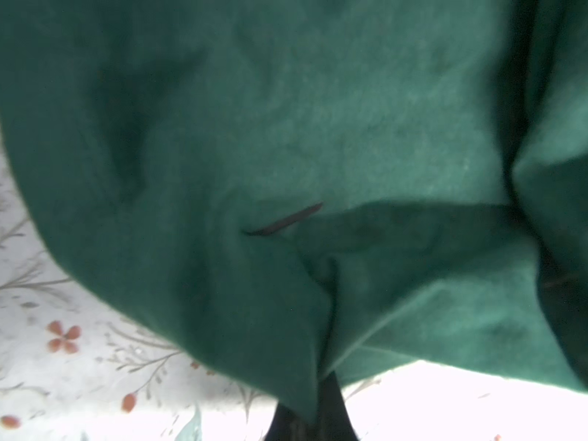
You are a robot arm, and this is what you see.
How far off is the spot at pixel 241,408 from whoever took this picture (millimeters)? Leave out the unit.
105
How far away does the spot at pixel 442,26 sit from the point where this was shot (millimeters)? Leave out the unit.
72
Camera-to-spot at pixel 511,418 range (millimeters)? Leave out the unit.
101
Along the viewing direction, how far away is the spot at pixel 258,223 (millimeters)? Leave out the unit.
90
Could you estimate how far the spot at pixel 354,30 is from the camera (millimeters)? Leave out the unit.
75
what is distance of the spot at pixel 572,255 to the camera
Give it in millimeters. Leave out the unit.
61
